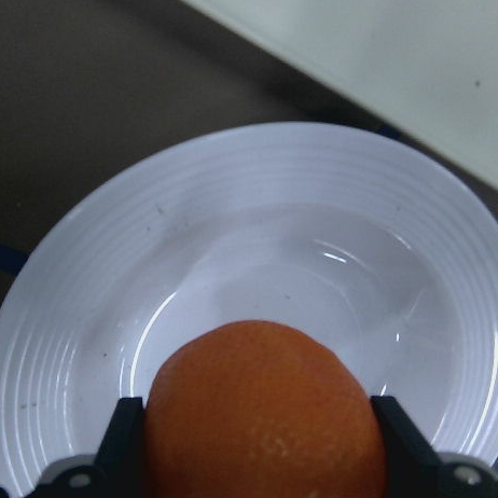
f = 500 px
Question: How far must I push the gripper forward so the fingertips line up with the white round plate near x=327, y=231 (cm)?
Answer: 4.3 cm from the fingertips.

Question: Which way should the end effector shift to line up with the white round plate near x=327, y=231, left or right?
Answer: Right, as far as I can tell.

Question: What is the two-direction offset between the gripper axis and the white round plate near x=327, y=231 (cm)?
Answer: You'd move 3.2 cm to the right and 5.7 cm up.

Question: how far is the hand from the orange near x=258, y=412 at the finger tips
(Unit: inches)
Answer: The gap is 1.5 in.

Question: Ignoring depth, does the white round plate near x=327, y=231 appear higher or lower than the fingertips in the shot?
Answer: The white round plate near x=327, y=231 is higher in the shot.

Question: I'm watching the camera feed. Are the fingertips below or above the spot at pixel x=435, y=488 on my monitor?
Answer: The fingertips appear above the spot at pixel x=435, y=488 in the picture.

